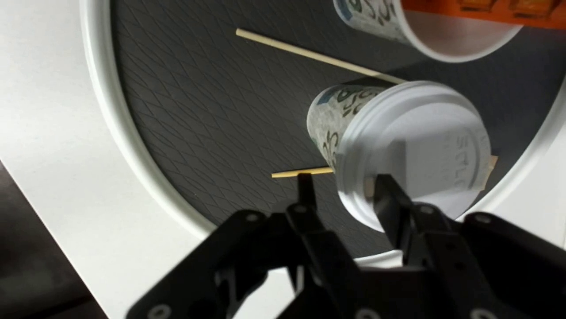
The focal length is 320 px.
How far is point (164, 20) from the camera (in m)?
0.232
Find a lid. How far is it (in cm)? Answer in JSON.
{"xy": [415, 138], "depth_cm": 16.7}
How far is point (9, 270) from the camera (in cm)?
116.0
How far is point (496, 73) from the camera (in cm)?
31.1
